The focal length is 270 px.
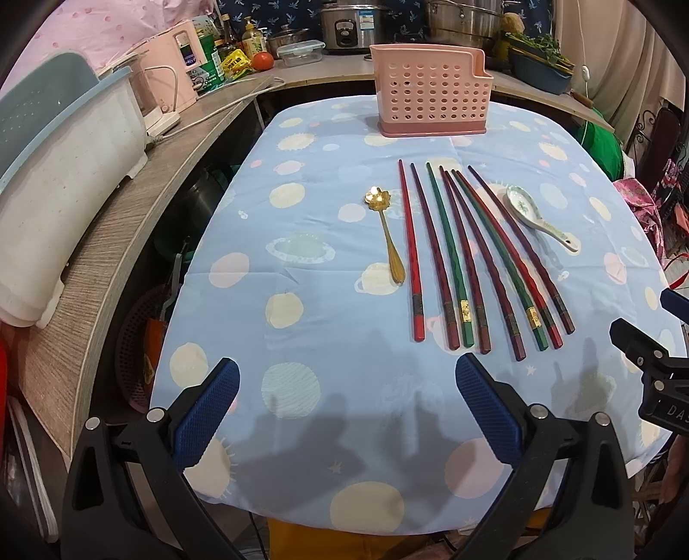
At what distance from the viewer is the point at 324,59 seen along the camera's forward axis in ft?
2.078

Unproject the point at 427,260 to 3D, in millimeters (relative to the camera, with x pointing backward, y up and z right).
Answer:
(-235, 17, 76)

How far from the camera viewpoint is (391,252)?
9.62 inches

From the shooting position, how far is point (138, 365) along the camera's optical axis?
421 mm

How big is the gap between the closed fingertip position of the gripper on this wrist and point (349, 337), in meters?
0.077

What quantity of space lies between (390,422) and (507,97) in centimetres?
76.8

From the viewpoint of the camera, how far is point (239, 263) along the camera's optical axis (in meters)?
0.261

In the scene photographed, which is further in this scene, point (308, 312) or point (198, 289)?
point (198, 289)

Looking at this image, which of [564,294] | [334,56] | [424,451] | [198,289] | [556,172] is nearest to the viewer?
[424,451]

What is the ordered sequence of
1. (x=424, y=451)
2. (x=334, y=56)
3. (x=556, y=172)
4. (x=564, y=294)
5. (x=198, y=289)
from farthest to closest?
1. (x=334, y=56)
2. (x=556, y=172)
3. (x=198, y=289)
4. (x=564, y=294)
5. (x=424, y=451)

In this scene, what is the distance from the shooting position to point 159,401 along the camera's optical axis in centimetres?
18.7

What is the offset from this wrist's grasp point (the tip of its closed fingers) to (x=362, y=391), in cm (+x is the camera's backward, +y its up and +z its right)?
(-5.2, -4.7, 1.3)

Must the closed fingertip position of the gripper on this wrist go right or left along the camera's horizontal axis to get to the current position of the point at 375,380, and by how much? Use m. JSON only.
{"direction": "right", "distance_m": 0.023}

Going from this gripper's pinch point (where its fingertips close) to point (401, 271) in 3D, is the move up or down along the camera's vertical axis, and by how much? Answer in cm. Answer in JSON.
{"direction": "up", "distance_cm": 4.2}

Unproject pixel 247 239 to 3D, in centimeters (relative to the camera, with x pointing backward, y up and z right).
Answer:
(-27.7, 4.4, -10.8)

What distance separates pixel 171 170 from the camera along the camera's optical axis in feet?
0.918

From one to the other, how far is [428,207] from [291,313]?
180mm

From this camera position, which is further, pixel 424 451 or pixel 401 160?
pixel 401 160

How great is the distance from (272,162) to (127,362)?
20.30 inches

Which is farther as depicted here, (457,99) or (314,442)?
(457,99)

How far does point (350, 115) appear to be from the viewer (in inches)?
16.54

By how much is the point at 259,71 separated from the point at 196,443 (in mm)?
982

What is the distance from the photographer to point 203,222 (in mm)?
516

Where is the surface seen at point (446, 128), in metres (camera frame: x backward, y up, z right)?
(-0.347, 0.238, 0.159)

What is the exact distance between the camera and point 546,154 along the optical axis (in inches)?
12.34

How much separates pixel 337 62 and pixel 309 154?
0.518 meters

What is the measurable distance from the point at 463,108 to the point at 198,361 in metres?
0.481
